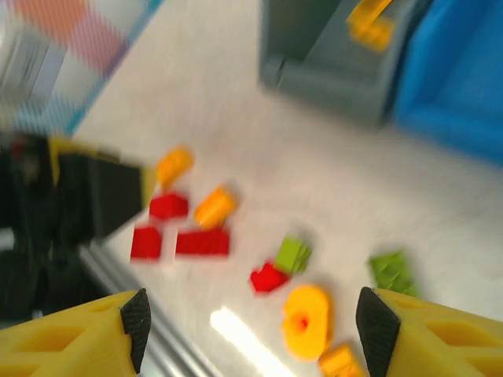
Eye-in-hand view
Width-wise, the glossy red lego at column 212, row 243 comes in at 2.9 cm.
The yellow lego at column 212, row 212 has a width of 3.3 cm.
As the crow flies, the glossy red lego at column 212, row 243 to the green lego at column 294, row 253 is 10.3 cm.
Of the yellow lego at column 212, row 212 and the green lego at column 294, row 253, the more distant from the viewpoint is the yellow lego.
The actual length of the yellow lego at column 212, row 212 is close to 5.2 cm.
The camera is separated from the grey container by 39.7 cm.
